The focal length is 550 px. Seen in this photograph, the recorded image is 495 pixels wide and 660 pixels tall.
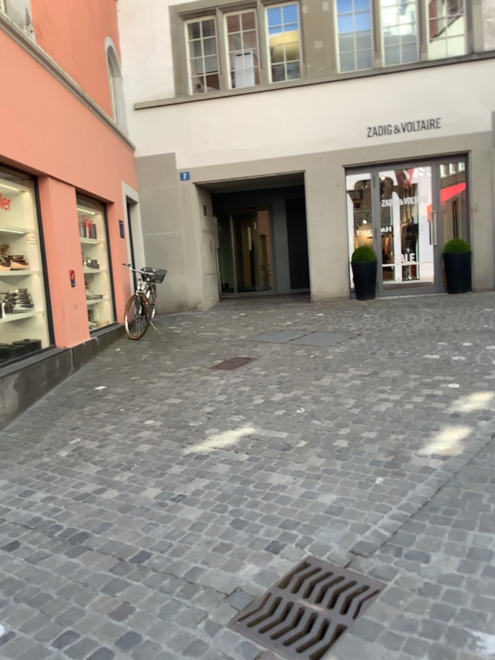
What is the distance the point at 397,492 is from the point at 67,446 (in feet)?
7.85

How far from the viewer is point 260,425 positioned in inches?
158

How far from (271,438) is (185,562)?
4.71ft

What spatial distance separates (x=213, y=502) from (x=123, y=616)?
915 mm

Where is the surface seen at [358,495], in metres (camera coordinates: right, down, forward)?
(0.57, 0.87, 2.85)

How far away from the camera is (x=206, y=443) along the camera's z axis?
3.79 m

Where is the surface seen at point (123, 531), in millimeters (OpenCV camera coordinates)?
(-623, 1014, 2732)

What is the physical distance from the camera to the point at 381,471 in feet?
10.1

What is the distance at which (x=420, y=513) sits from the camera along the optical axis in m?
2.62

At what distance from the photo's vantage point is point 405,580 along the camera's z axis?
7.06 ft

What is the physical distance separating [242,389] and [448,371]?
1843 millimetres

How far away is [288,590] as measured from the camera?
2.18 metres

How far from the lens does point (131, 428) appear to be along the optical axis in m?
4.25

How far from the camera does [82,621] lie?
6.82 ft

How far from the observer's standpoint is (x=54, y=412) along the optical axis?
478 cm

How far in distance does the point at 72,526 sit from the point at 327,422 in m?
1.87

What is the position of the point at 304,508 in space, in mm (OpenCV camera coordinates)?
(284, 916, 2785)
